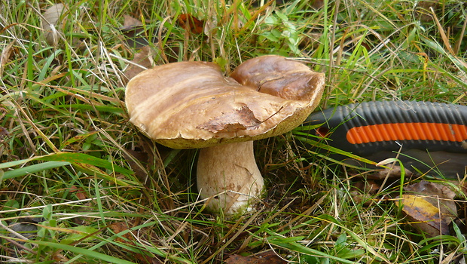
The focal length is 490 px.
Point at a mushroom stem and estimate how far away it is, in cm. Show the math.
Pixel: (229, 176)
Endpoints: (224, 144), (233, 213)
Size in pixels = sqrt((233 - 224)**2 + (213 - 144)**2) = 70 px
True size ~ 5.2 cm
Depth = focal length * true size / size in pixels = 490 * 5.2 / 70 = 36.4 cm
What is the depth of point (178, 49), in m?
0.457
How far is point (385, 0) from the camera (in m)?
0.497
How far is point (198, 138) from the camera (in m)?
0.296
